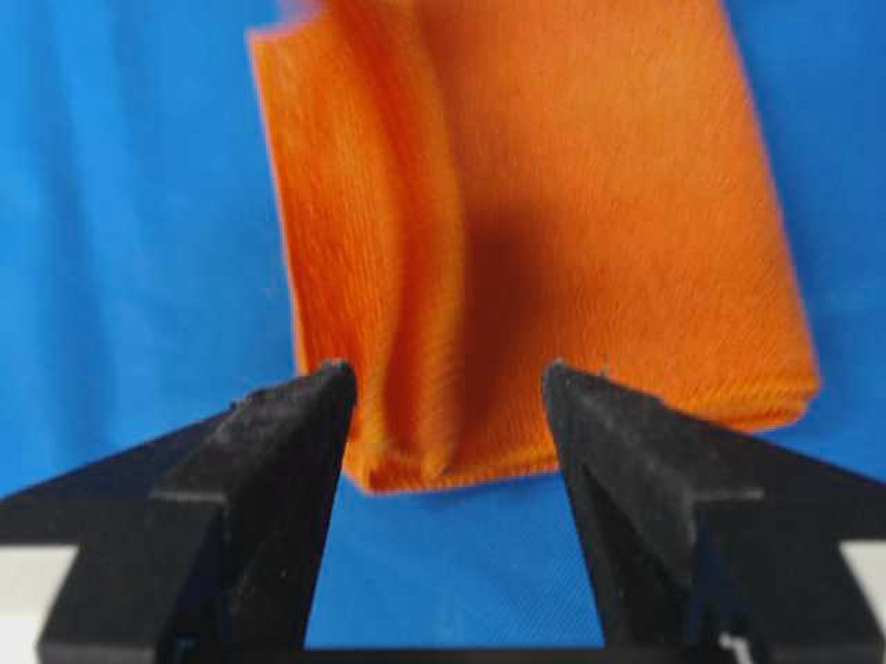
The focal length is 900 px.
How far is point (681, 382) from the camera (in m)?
0.250
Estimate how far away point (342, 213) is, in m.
0.263
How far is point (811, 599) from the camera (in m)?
0.071
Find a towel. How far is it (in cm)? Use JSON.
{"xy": [528, 183], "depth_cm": 26.7}
